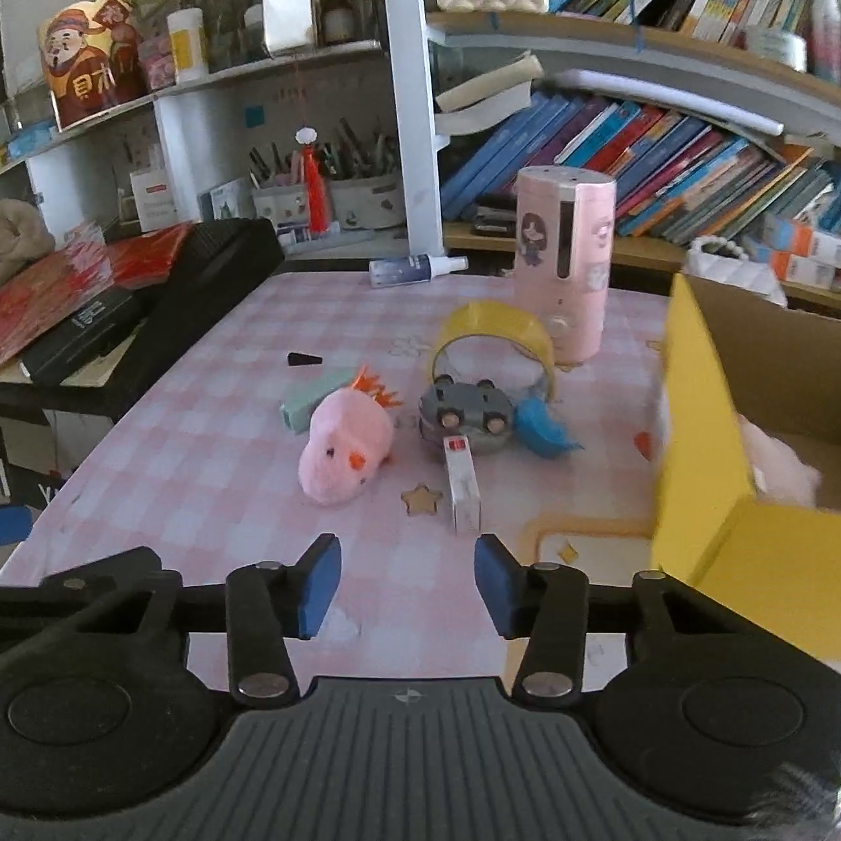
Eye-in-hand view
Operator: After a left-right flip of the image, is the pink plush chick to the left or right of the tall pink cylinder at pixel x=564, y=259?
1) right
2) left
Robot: 1
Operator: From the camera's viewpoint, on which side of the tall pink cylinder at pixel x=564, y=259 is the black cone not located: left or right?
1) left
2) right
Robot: 2
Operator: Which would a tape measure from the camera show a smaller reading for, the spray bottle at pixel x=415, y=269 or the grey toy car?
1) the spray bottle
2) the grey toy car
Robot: 2
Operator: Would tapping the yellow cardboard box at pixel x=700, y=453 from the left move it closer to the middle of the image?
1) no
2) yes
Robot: 1
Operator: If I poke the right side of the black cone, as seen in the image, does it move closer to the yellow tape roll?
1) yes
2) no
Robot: 2
